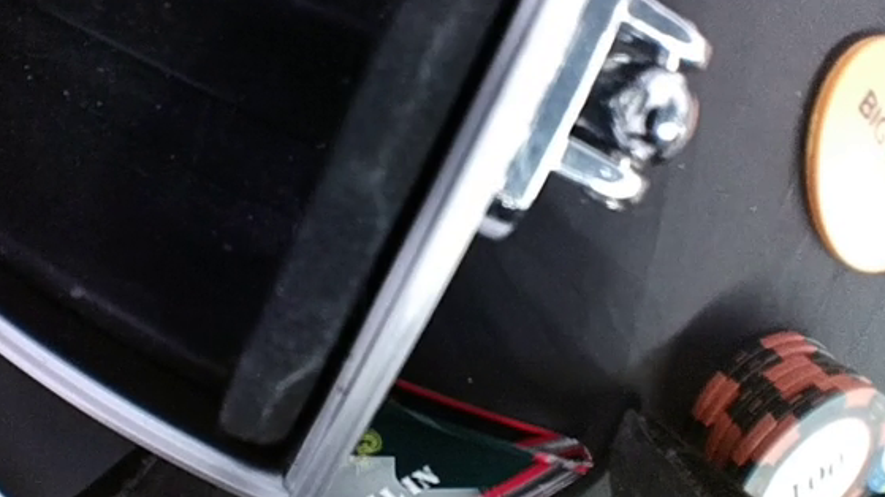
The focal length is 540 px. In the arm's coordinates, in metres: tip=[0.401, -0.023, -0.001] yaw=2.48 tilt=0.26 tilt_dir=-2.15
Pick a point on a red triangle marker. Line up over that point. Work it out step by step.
Red triangle marker: at (447, 489)
Spot straight below the gripper: (412, 446)
Offset right in the image ≈ 0.006 m
Offset up in the image ≈ 0.005 m, ignoring height (the point only appears below the landing spot because of the viewpoint)
Image right, in the arm's axes = (cos(yaw), sin(yaw)) = (cos(2.48), sin(2.48)) = (-0.789, 0.614)
Image up, in the arm's axes = (-sin(yaw), cos(yaw)) = (-0.614, -0.789)
Move = offset right * image right + offset up * image up = 0.006 * (-0.789, 0.614) + 0.005 * (-0.614, -0.789) = (-0.008, 0.000) m
Goal = tip + move = (0.401, -0.023) + (-0.008, 0.000) = (0.393, -0.023) m
Distance to move = sqrt((-0.008)^2 + 0.000^2) = 0.008 m
Lined up already (within 0.02 m)? 0.008 < 0.02, so yes
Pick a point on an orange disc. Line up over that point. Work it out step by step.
Orange disc: at (869, 157)
Spot straight below the gripper: (412, 446)
Offset right in the image ≈ 0.090 m
Offset up in the image ≈ 0.056 m
Image right, in the arm's axes = (cos(yaw), sin(yaw)) = (cos(2.48), sin(2.48)) = (-0.789, 0.614)
Image up, in the arm's axes = (-sin(yaw), cos(yaw)) = (-0.614, -0.789)
Move = offset right * image right + offset up * image up = 0.090 * (-0.789, 0.614) + 0.056 * (-0.614, -0.789) = (-0.105, 0.011) m
Goal = tip + move = (0.401, -0.023) + (-0.105, 0.011) = (0.296, -0.012) m
Distance to move = sqrt((-0.105)^2 + 0.011^2) = 0.106 m
Lined up already (within 0.02 m)? 0.106 >= 0.02, so no
